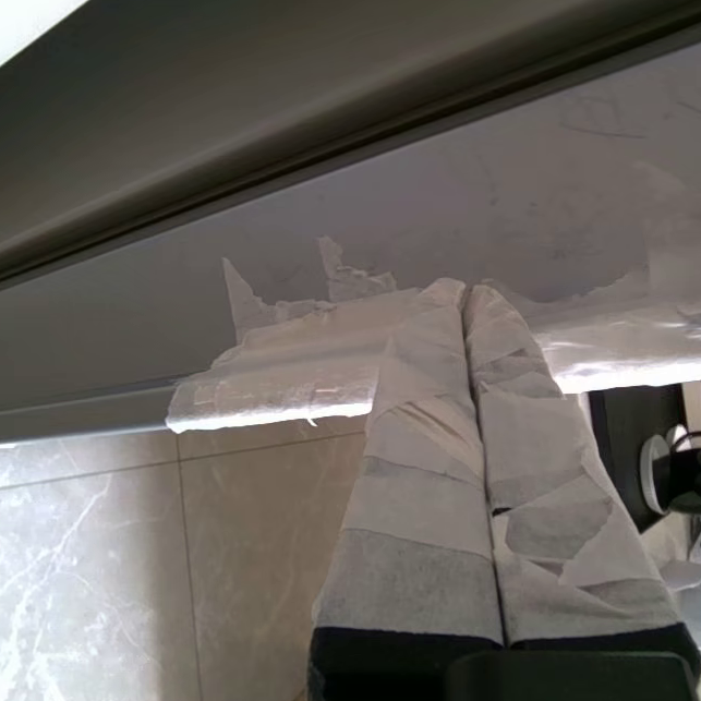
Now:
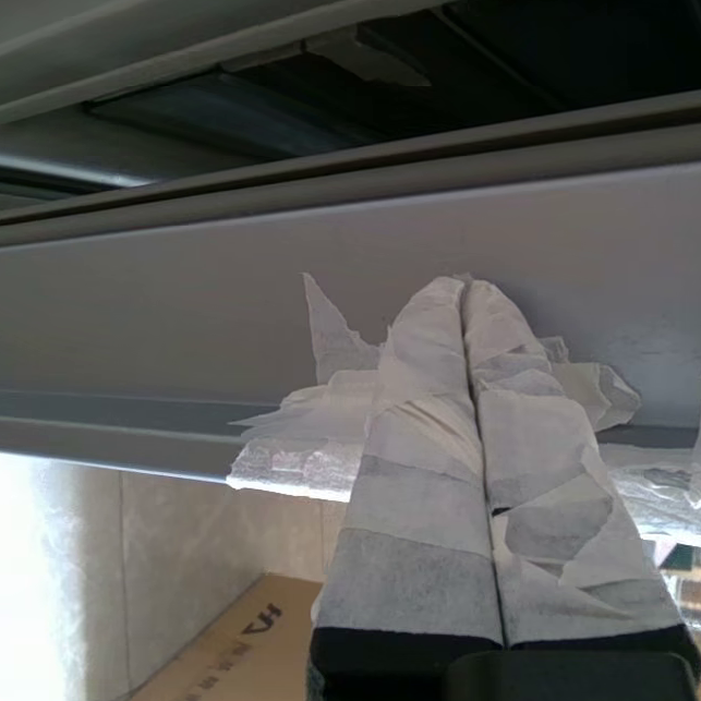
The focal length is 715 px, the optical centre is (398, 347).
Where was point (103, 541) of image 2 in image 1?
[177, 630]
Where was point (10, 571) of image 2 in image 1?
[91, 664]
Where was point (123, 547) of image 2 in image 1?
[197, 636]
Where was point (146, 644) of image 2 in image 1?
out of view
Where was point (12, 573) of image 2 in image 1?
[93, 666]
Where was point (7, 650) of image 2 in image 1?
out of view
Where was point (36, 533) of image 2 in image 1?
[114, 625]
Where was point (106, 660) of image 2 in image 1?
out of view
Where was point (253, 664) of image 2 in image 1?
out of view
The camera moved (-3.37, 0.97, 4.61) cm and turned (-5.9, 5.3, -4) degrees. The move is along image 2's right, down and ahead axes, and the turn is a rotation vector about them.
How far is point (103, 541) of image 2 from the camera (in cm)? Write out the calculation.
Match in image 1: (177, 630)
Lens distortion: small
With the camera's turn undone = (177, 630) rotated by (5.9, -5.3, 4) degrees = (94, 538)
Shift in x = 94 - 103 = -9 px, too small to triangulate
Depth ≈ 129.8 cm
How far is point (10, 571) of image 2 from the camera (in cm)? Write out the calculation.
Match in image 1: (91, 664)
Lens distortion: small
With the camera's turn undone = (91, 664) rotated by (5.9, -5.3, 4) degrees = (4, 567)
Shift in x = 4 - 10 = -6 px, too small to triangulate
Depth ≈ 115.0 cm
